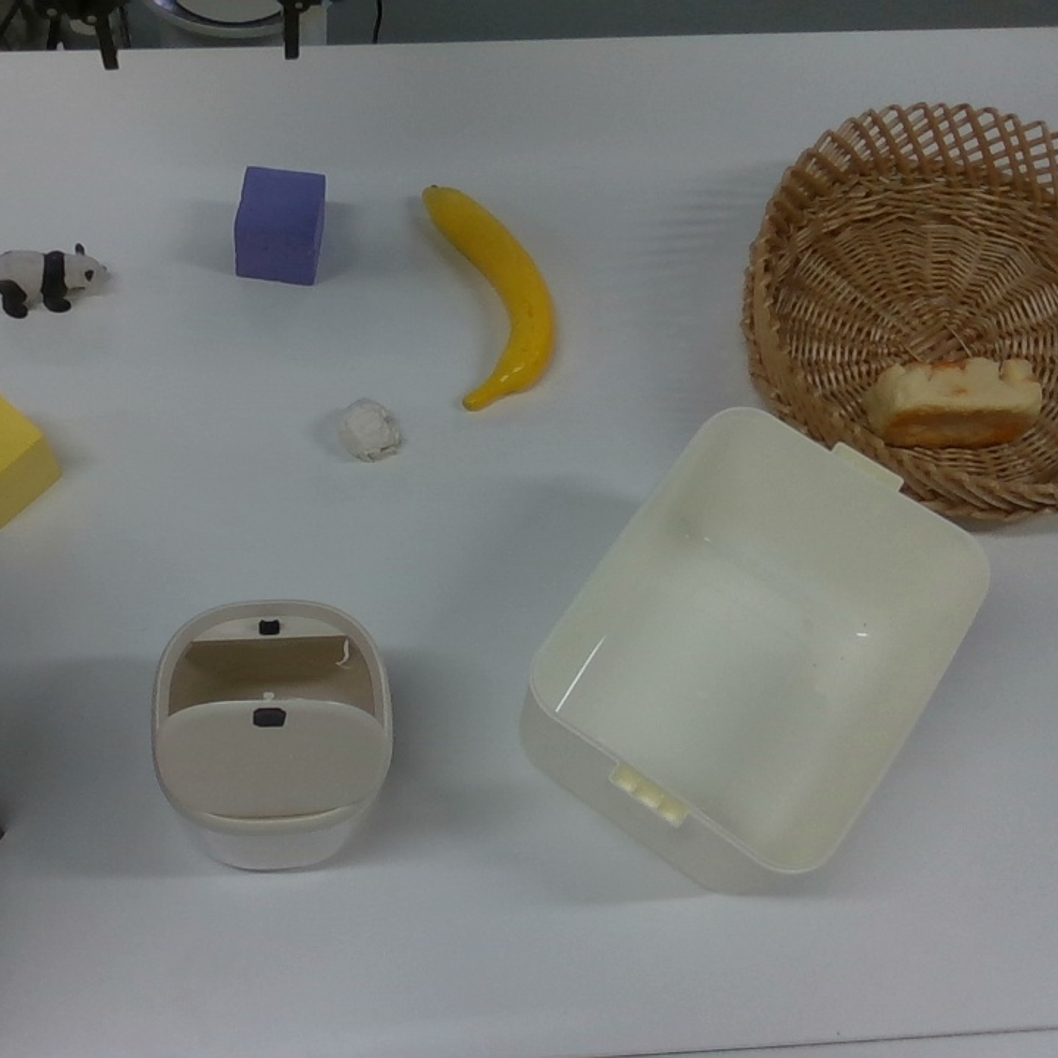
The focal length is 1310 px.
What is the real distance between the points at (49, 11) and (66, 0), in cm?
1.0
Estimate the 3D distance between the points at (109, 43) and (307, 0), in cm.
10.3
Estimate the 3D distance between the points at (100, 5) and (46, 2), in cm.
2.5
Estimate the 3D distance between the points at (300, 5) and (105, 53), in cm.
10.3
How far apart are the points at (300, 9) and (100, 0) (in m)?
0.10
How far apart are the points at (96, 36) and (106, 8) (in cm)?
2.3
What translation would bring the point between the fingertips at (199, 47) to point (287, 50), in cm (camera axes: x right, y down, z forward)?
4.6, 0.4, -0.8
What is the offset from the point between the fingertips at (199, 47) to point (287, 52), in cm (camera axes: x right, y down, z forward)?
4.6, 0.5, -0.8
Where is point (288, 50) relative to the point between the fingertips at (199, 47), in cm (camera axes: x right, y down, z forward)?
4.7, 0.4, -0.8
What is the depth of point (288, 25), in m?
0.65
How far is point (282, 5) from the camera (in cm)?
63.7
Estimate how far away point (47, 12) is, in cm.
62.4
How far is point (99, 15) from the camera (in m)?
0.63
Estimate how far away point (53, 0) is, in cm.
61.9
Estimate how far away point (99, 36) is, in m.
0.65
